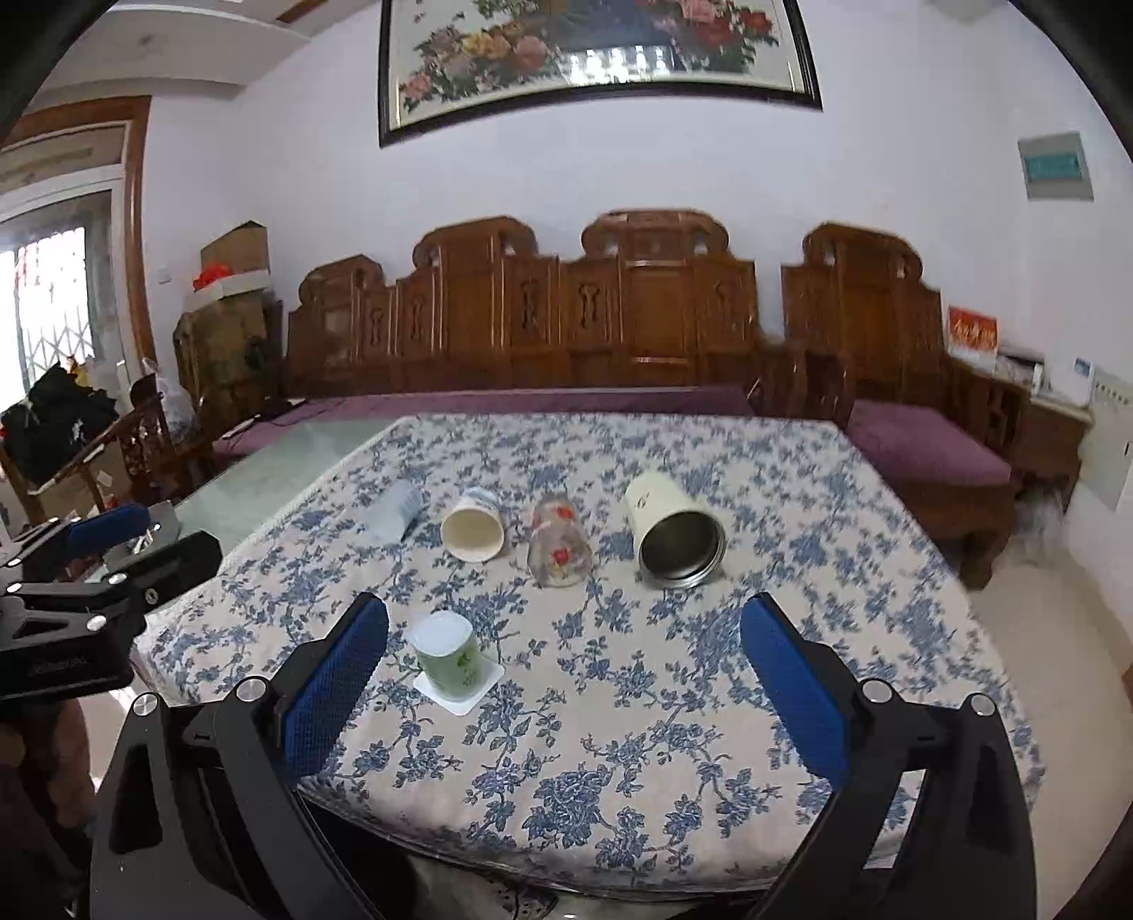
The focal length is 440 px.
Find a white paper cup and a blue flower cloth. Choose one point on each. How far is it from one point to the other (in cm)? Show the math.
White paper cup: pixel (474, 535), depth ≈ 49.0 cm
Blue flower cloth: pixel (627, 752), depth ≈ 27.0 cm
Offset across the image ≈ 20.1 cm
Depth offset = 49.0 - 27.0 = 22.0 cm
Straight-line distance = √(offset across the image² + depth offset²) = √(20.1² + 22.0²) = 29.8 cm
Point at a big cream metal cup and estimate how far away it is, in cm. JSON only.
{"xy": [678, 538], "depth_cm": 44.8}
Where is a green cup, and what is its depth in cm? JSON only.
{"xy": [446, 647], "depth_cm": 30.0}
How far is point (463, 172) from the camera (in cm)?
140.5
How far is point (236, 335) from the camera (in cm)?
157.8
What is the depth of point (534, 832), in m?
0.21
